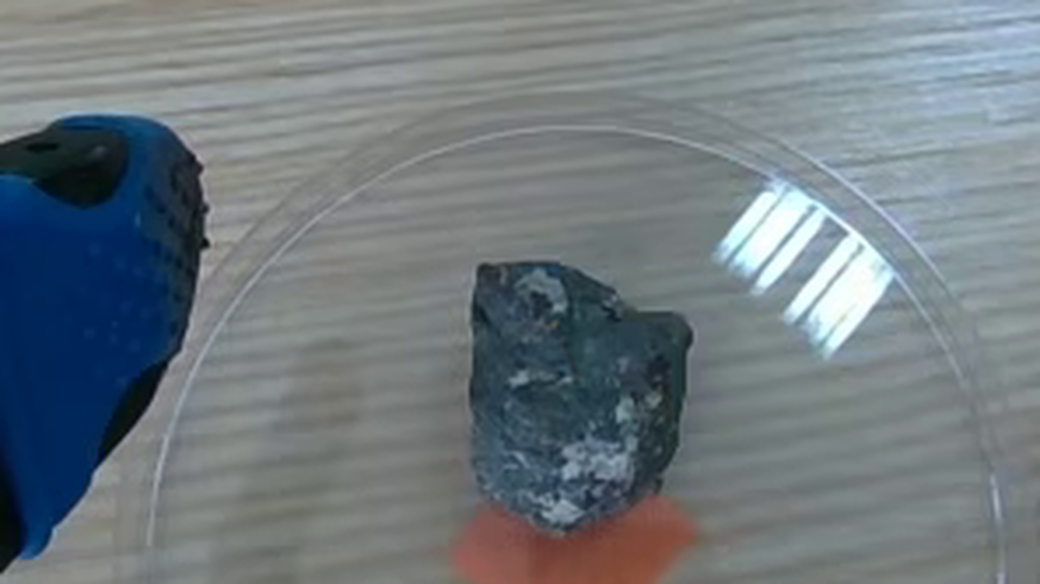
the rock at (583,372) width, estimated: 2 cm
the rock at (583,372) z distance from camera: 14 cm
